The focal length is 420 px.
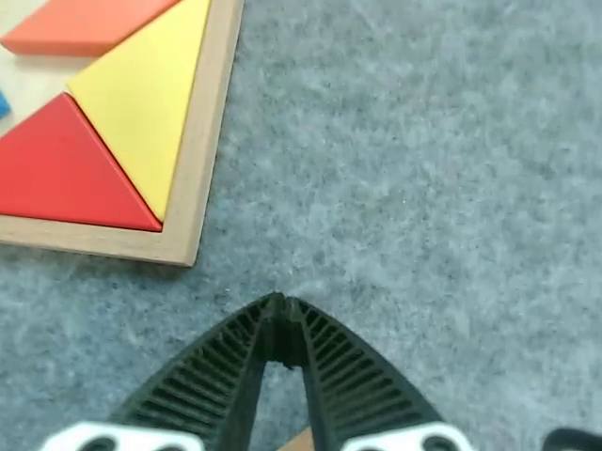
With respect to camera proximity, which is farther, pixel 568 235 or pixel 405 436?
pixel 568 235

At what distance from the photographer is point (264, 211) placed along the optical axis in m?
0.150

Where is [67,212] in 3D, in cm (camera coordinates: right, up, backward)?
(-8.4, 0.5, -14.7)

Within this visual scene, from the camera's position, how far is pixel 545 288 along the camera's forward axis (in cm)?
13.7

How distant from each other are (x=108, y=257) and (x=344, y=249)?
84 millimetres

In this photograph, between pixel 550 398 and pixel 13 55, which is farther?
pixel 13 55

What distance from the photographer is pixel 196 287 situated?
147 millimetres

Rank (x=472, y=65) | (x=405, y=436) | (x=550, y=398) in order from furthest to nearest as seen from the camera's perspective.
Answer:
(x=472, y=65)
(x=550, y=398)
(x=405, y=436)

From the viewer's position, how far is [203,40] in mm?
159

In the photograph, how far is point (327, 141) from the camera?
15.4cm

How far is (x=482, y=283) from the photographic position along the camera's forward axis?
13.9 centimetres

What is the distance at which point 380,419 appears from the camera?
3.25 inches

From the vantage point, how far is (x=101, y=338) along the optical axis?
145mm

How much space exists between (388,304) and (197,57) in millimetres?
112

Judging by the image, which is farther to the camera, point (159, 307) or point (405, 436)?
point (159, 307)

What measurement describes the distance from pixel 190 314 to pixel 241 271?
0.88 inches

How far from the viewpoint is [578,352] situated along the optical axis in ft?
0.433

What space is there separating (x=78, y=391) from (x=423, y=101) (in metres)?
0.155

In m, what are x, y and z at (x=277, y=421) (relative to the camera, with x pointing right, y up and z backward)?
(-0.011, -0.062, -0.135)

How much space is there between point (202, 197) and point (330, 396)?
0.086 meters

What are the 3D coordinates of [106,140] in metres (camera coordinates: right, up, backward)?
(-0.073, 0.030, -0.152)

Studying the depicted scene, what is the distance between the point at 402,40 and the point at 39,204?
0.469 feet

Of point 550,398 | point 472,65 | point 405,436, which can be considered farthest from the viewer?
point 472,65
